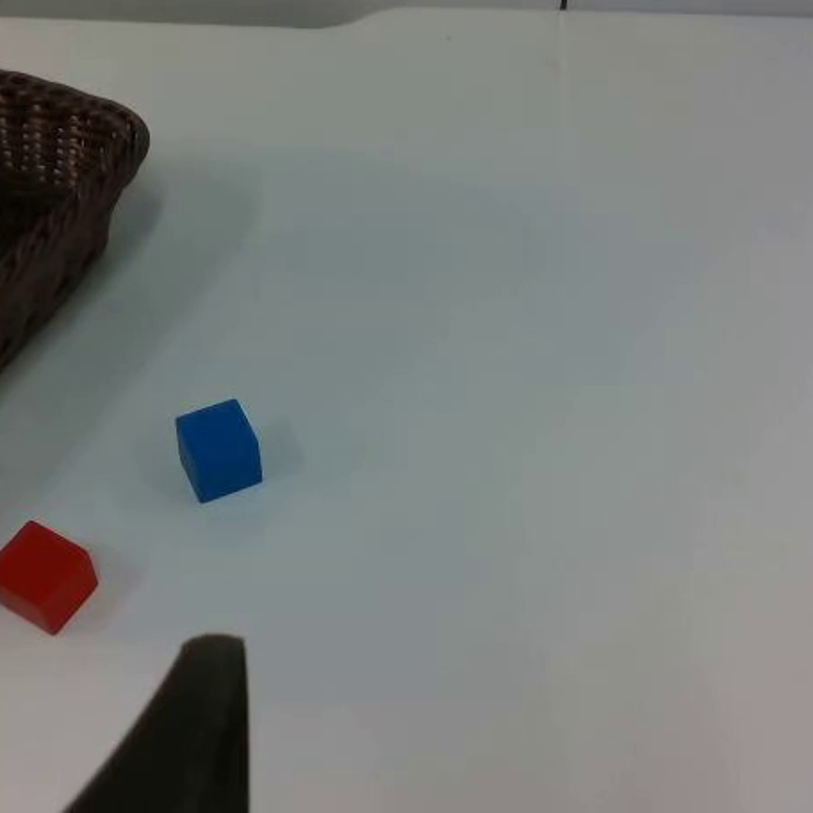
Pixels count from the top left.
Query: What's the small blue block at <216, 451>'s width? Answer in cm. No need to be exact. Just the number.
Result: 4
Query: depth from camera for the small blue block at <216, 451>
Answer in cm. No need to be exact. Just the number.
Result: 46
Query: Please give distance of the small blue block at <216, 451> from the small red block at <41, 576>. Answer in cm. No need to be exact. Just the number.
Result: 9
